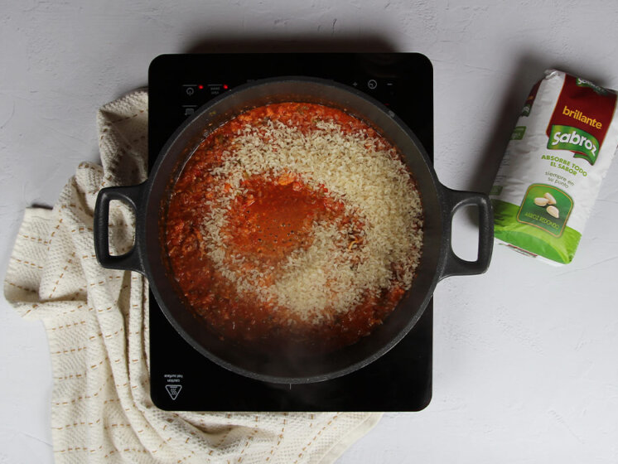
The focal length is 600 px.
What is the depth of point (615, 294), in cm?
66.1
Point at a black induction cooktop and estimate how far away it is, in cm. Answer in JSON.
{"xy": [223, 384], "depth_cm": 60.7}
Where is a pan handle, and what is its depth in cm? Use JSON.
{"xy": [483, 233], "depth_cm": 53.6}
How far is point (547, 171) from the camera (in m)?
0.60
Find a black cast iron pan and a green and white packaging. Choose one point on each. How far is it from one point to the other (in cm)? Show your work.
Black cast iron pan: at (290, 362), depth ≈ 59.8 cm
Green and white packaging: at (556, 166), depth ≈ 59.5 cm
Difference across the image ≈ 33.0 cm
Depth difference = 59.8 - 59.5 = 0.3 cm
Total distance = sqrt(difference across the image^2 + depth difference^2) = sqrt(33.0^2 + 0.3^2) = 33.0 cm
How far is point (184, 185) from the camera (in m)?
0.61
